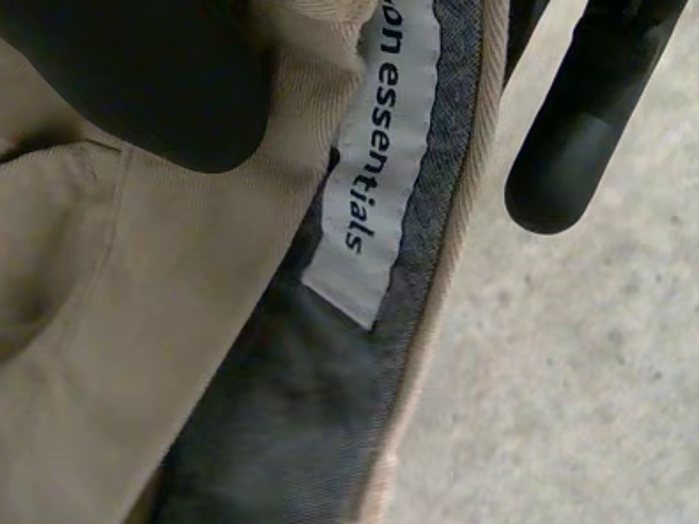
In camera coordinates, the spot at (x=429, y=390) has a depth of 68.5cm.
The distance from the camera to the spot at (x=441, y=354) is 68.6cm.
From the viewpoint of this photo, the spot at (x=641, y=269) is 64.2cm away.
Measured point to point, the spot at (x=429, y=390) and the spot at (x=641, y=523) are 21.1cm apart.
